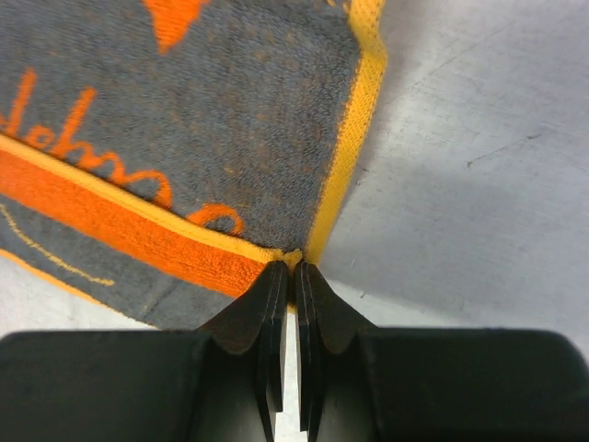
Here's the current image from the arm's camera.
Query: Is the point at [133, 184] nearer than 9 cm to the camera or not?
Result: no
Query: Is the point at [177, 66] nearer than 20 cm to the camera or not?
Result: yes
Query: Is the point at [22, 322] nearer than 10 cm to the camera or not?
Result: no
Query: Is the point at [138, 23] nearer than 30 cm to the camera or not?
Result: yes
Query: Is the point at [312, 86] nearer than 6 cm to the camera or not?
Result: no
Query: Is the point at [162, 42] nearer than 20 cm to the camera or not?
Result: yes
